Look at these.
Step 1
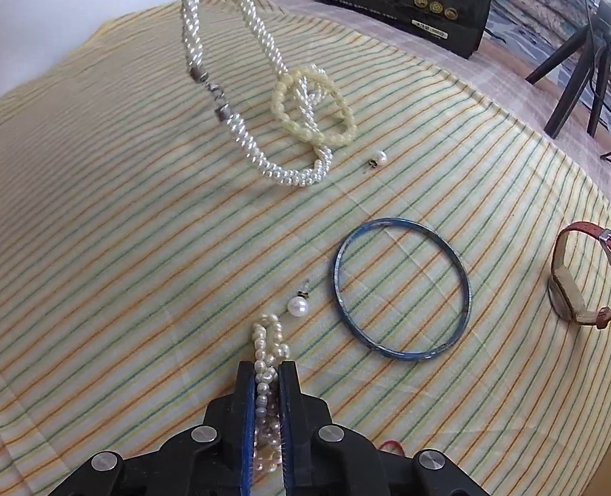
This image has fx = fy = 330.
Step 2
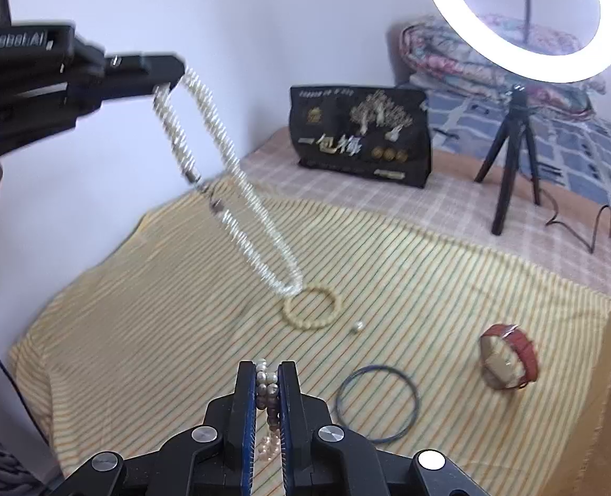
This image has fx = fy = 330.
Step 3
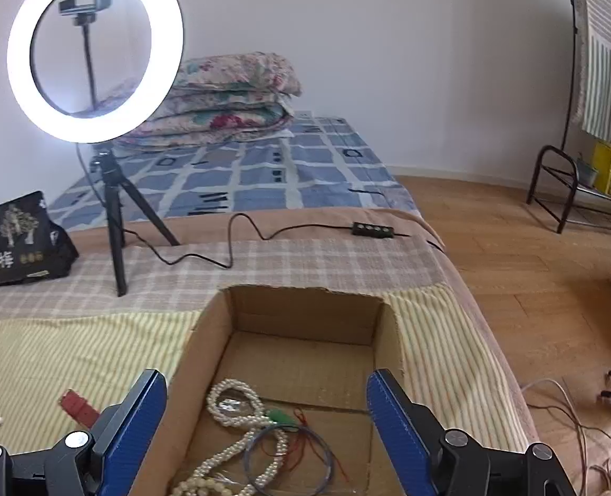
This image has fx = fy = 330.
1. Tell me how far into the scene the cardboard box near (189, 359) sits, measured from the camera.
About 24.6 cm.
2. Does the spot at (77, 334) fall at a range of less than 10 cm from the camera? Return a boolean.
False
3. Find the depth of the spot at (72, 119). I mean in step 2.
Estimated at 14.2 cm.
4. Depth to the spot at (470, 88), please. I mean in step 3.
That's 141.5 cm.
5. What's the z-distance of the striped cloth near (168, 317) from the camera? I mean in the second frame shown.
Maybe 34.2 cm.
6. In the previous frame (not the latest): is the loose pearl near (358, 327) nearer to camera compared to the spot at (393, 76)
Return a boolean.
True
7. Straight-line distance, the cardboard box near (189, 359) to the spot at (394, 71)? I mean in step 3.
About 160.3 cm apart.
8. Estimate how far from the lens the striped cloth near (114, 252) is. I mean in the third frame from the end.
Roughly 14.3 cm from the viewpoint.
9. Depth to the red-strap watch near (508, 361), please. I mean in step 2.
Somewhere near 24.6 cm.
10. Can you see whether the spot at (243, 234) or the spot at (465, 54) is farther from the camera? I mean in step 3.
The spot at (465, 54) is deeper.
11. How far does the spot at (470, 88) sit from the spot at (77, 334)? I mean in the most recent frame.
187.1 cm
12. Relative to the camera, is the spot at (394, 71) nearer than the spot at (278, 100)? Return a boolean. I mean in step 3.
False
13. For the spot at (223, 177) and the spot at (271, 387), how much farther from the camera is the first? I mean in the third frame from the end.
It's 6.4 cm deeper.
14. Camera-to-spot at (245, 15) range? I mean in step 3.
About 121.7 cm.
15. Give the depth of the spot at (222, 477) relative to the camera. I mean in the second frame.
Maybe 5.8 cm.
